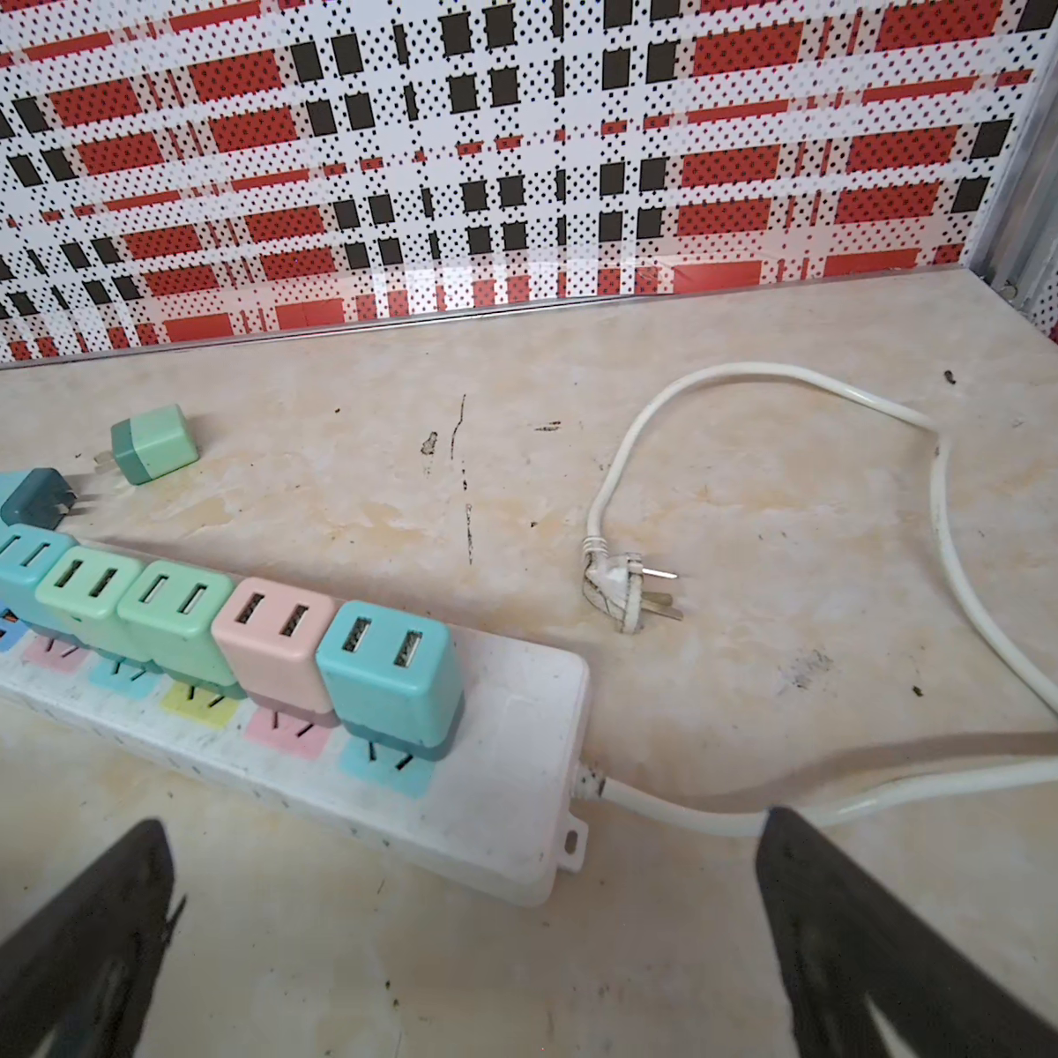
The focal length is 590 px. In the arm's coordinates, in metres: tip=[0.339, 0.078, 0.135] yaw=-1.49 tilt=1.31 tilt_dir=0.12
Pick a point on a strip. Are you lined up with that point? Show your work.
Strip: pixel (516, 733)
Spot straight below the gripper: (512, 1026)
Error right in the image ≈ 0.010 m
Error up in the image ≈ 0.069 m
Image right, in the arm's axes = (cos(yaw), sin(yaw)) = (cos(-1.49), sin(-1.49)) = (0.081, -0.997)
Image up, in the arm's axes = (-sin(yaw), cos(yaw)) = (0.997, 0.081)
Move = error right × image right + error up × image up = 0.010 × (0.081, -0.997) + 0.069 × (0.997, 0.081) = (0.070, -0.004) m
New position = tip + move = (0.339, 0.078) + (0.070, -0.004) = (0.409, 0.074) m
Length of the move = √(0.070² + (-0.004)²) = 0.070 m
Lined up (within 0.02 m)? 0.070 ≥ 0.02, so no
